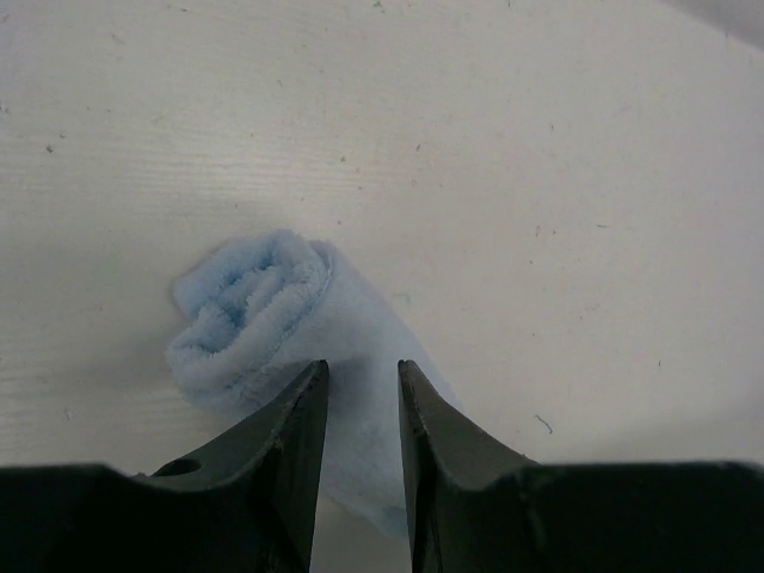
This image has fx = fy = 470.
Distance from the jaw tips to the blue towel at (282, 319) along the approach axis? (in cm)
2.7cm

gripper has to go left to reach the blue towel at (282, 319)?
yes

